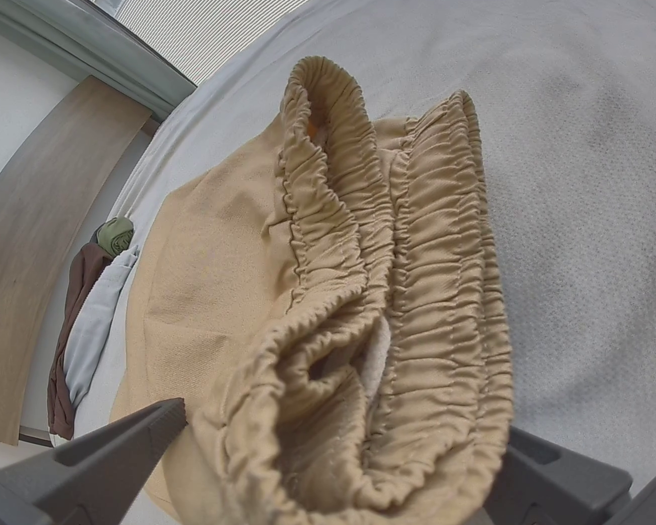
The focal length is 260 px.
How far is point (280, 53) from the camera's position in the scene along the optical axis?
381 mm

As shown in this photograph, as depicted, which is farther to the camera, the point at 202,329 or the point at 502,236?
the point at 202,329

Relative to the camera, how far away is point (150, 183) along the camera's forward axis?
1.682 ft

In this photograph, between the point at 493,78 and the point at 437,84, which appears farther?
the point at 437,84

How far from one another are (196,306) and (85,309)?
399mm

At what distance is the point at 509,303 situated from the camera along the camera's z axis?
7.6 centimetres

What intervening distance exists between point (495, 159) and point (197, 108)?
0.754 meters

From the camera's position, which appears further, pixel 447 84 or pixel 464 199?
pixel 447 84

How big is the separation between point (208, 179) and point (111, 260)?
0.359 m

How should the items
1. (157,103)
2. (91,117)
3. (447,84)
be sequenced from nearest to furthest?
(447,84), (91,117), (157,103)

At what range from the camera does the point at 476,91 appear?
0.380ft

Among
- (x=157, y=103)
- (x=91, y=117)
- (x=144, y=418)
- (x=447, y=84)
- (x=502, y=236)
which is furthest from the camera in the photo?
(x=157, y=103)

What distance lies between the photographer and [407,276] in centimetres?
7.6

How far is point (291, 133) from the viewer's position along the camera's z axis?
3.40 inches

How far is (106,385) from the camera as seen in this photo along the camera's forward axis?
246 mm

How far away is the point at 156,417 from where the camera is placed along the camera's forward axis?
0.066 meters

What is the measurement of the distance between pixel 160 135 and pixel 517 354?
4.131 ft

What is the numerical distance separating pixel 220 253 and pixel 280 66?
1.144ft

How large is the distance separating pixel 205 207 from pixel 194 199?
20 mm

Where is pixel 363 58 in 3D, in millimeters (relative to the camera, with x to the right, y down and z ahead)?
(36, -183, 200)

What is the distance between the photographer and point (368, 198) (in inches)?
3.53

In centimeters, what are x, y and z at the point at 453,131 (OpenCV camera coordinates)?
(4.4, -4.5, 8.0)

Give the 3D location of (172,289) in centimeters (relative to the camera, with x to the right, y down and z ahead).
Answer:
(-8.7, 1.5, 13.0)
